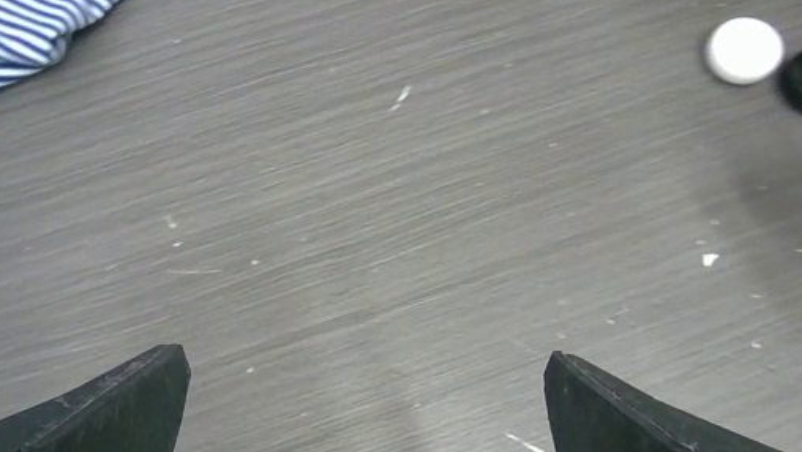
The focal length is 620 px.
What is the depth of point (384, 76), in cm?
45.2
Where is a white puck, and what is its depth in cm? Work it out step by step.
Pixel: (745, 46)
Edges: (706, 51), (783, 51)
Size in the image = 783 - 706 = 77 px
Real size ≈ 5.2 cm
Distance = focal length × real size / size in the image = 620 × 5.2 / 77 = 41.9 cm
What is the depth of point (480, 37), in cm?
45.9
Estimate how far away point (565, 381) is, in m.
0.14
